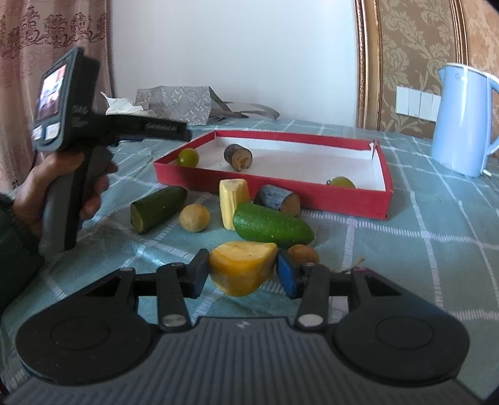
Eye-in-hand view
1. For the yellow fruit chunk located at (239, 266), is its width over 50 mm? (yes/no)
no
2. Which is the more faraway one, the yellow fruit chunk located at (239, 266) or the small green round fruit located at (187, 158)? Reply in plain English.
It would be the small green round fruit.
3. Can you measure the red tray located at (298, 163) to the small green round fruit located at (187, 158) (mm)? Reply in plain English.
That's roughly 174 mm.
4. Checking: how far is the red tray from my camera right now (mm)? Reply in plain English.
Estimated at 363 mm.
